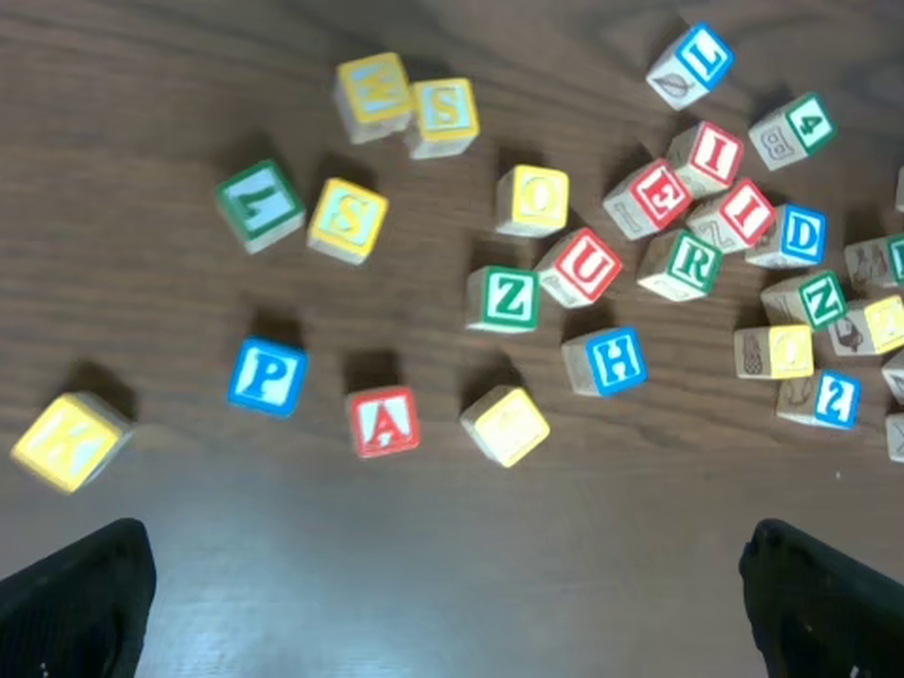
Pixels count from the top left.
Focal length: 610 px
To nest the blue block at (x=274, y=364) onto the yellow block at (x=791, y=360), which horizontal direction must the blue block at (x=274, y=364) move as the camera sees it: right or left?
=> right
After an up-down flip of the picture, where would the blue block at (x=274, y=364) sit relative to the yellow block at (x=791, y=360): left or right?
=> left
